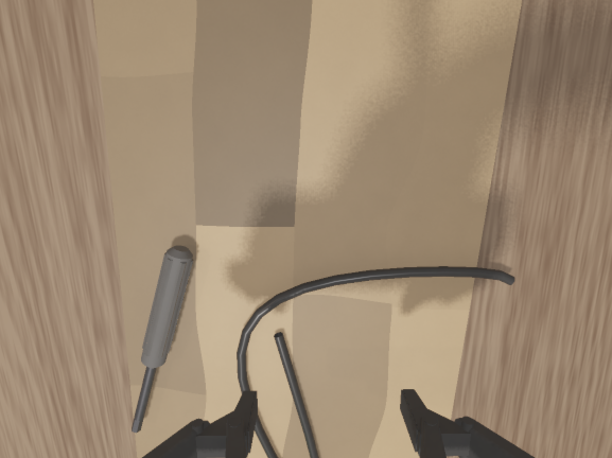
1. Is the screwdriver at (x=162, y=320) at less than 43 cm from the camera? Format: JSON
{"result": true}
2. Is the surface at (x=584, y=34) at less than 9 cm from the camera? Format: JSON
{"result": false}
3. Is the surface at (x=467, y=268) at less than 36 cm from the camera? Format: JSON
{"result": true}
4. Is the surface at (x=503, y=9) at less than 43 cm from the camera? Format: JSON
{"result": true}
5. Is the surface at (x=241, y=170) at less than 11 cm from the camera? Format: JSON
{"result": false}
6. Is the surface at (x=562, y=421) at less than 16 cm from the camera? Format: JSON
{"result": false}
